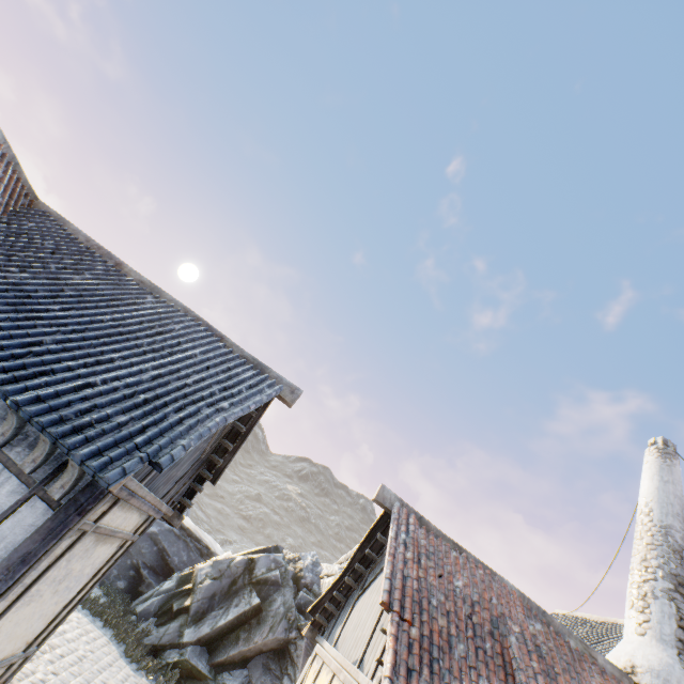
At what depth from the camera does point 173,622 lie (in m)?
10.9

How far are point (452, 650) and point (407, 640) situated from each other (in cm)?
94

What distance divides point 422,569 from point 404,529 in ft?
2.32

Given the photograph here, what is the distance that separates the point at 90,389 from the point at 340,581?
6.45 m

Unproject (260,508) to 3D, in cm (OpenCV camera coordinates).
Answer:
(-1591, 3235, 6656)

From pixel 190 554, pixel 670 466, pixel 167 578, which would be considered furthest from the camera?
pixel 190 554

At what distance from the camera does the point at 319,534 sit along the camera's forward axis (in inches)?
3125

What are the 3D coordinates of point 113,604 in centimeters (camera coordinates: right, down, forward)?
(-726, 835, 1088)

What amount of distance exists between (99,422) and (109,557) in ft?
10.8

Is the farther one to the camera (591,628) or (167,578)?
(167,578)

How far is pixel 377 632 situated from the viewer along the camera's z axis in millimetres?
5312

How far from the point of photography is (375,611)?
582 cm

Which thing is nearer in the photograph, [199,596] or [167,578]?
[199,596]

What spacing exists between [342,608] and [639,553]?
23.8ft

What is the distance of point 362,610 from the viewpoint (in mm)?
6324

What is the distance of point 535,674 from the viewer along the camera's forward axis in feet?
17.4

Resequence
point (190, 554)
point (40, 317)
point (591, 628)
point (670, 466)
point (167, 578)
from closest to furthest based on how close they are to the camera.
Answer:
point (40, 317) < point (670, 466) < point (591, 628) < point (167, 578) < point (190, 554)

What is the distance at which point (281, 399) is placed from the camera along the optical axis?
7043mm

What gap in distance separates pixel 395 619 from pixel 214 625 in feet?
29.7

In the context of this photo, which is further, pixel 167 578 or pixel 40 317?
pixel 167 578

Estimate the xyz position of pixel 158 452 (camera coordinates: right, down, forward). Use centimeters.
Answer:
(-218, 132, 407)

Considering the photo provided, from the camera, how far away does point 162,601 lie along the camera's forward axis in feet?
38.0

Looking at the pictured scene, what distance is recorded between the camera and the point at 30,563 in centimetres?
368
